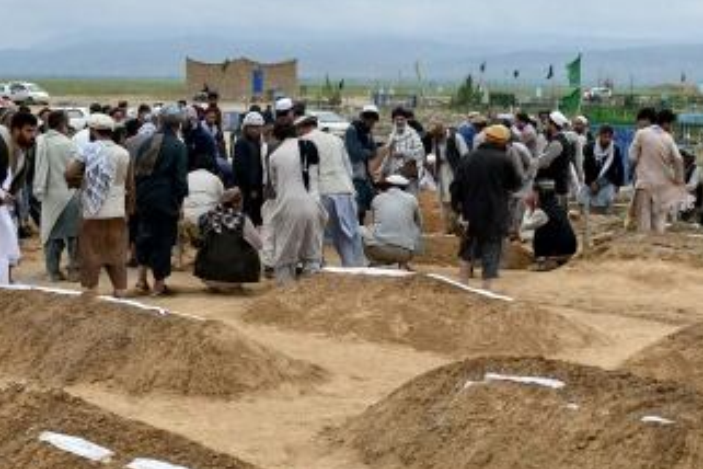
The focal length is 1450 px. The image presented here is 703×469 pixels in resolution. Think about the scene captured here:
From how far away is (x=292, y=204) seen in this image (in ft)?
43.7

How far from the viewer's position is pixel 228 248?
44.6ft

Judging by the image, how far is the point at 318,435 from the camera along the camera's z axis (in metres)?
8.55

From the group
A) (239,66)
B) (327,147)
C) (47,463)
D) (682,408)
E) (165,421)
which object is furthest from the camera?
(239,66)

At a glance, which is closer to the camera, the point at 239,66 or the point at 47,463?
the point at 47,463

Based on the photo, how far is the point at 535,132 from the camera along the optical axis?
1863 cm

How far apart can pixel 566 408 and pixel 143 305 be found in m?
4.07

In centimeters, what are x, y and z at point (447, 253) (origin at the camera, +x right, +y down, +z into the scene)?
(109, 21, 1637)

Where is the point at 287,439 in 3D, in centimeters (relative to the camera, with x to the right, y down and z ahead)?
(-37, 120, 849)

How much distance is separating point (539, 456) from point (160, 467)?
88.2 inches

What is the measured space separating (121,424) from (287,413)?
101 inches

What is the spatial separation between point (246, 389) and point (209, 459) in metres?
3.41

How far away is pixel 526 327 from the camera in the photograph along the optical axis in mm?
11481

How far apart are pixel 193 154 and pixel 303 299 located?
3.16 metres

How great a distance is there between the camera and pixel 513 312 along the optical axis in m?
11.6

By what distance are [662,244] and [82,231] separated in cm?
663

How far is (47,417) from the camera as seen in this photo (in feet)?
22.5

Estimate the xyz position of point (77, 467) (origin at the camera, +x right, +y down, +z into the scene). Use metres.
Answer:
(-1.16, 0.98, 6.12)

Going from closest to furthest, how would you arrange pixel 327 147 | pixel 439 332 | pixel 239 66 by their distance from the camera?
pixel 439 332
pixel 327 147
pixel 239 66

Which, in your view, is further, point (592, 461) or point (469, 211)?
point (469, 211)

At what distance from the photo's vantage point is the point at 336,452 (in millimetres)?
8150

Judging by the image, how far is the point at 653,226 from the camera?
1699 centimetres

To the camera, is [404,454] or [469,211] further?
[469,211]
